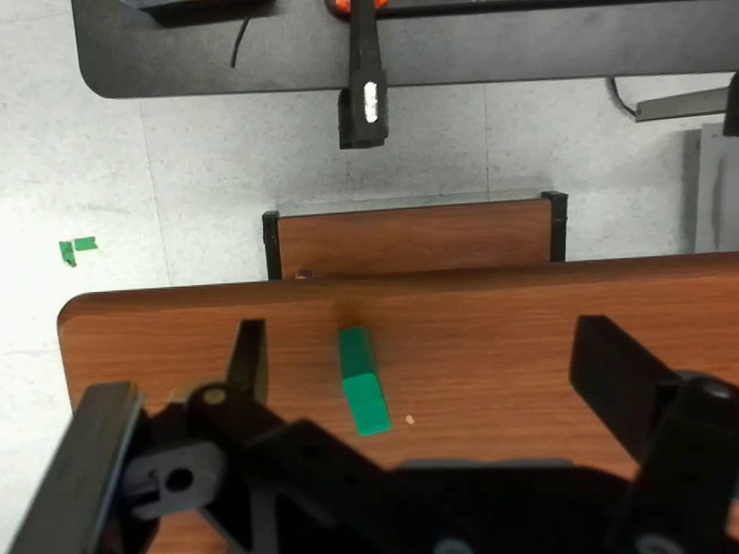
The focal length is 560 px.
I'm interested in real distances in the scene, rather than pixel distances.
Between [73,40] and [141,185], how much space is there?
276mm

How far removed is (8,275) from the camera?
1.079 metres

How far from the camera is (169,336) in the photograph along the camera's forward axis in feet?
1.002

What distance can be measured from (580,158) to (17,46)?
1.036m

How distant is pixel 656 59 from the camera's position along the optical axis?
1.105ft

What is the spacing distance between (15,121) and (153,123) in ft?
0.862

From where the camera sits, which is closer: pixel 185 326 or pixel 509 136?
pixel 185 326

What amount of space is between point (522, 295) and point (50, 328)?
1091 mm

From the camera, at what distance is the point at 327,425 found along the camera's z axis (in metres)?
0.321

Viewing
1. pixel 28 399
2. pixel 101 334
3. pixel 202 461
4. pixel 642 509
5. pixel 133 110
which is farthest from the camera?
pixel 28 399

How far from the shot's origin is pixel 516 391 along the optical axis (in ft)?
1.061

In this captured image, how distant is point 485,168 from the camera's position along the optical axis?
1056 mm

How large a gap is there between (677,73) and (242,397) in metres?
0.334

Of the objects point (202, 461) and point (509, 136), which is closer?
point (202, 461)

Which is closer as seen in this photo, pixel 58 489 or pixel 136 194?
pixel 58 489

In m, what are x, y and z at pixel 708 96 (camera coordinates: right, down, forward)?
(0.253, -0.136, 0.448)

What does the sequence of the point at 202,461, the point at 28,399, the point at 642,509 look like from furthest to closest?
the point at 28,399, the point at 202,461, the point at 642,509

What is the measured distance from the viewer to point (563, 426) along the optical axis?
331 mm

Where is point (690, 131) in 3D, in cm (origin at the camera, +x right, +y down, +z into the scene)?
(56.7, -25.8, 105.9)

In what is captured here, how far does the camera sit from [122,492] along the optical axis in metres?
0.091

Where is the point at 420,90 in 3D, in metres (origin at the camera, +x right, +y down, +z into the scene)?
(0.089, -0.332, 1.015)

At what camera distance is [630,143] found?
3.474 feet

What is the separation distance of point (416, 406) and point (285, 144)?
2.611 ft
